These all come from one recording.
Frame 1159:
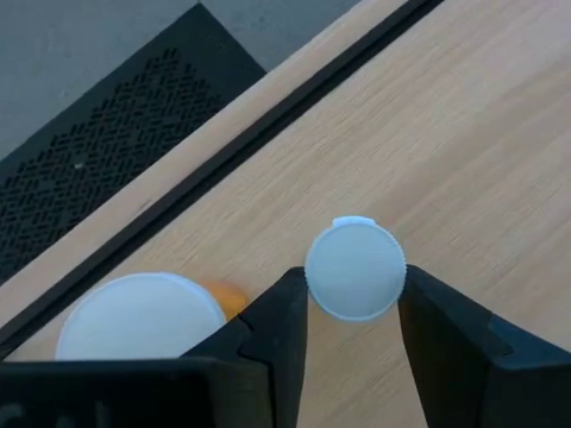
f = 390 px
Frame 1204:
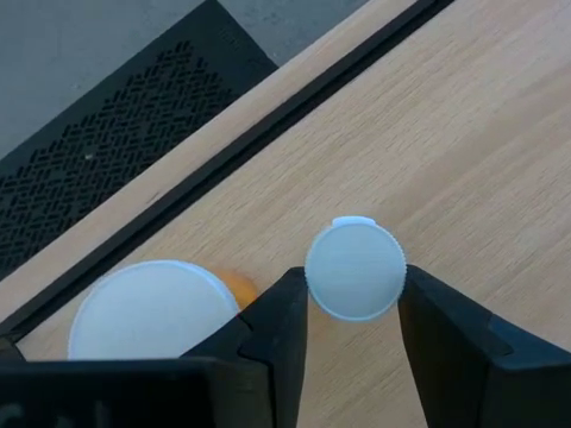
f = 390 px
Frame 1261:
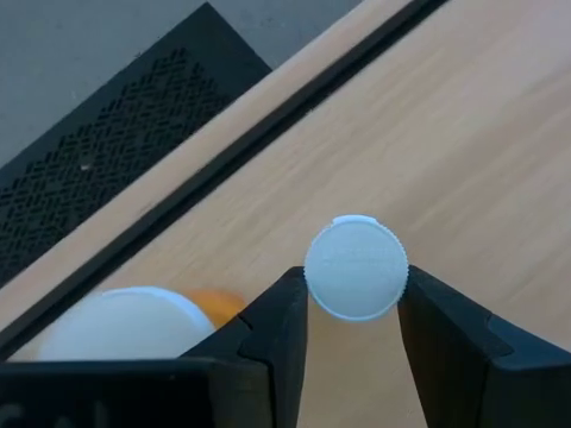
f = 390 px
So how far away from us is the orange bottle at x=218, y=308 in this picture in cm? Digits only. 13.5
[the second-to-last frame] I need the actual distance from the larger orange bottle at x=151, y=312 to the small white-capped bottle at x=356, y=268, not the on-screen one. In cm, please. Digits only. 5.4
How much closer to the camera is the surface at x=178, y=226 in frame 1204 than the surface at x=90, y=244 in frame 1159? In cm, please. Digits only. 3.8
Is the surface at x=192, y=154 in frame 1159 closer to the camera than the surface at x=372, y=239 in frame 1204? no
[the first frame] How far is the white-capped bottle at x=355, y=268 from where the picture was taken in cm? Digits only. 9.5
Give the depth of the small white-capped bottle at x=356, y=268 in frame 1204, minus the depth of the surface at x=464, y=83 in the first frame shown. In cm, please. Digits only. -7.9
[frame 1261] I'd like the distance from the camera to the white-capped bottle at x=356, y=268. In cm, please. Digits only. 9.3
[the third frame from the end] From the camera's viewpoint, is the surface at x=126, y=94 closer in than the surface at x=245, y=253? no
